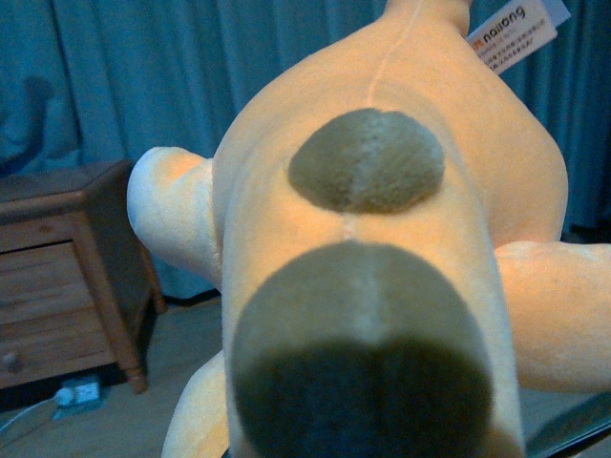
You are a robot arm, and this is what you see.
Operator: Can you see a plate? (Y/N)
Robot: N
Operator: So how far away from us is the plush toy at <363, 230> in this picture? Roughly is fine. Write "null" for anything that's not in the picture.
Robot: 7 centimeters
Operator: How much farther into the scene does the point at <52, 108> lie than the point at <86, 322>? Roughly is fine.
Robot: 15 centimeters
